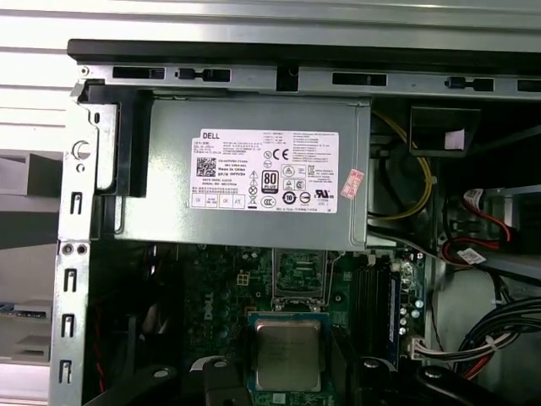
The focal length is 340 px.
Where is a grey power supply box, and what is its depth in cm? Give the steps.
Location: (246, 136)
Opposite edges: (149, 167), (365, 175)
Size in the image = sqrt((365 - 149)**2 + (175 - 167)**2) = 216 px
Actual size ~ 11.5 cm
Depth = focal length * actual size / size in the image = 340 * 11.5 / 216 = 18.1 cm
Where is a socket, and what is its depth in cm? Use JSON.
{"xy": [300, 274], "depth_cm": 31.5}
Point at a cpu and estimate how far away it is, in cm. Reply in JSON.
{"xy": [287, 353], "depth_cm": 15.2}
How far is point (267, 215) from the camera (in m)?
0.176
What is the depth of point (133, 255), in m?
0.234
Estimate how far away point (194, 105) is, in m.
0.178
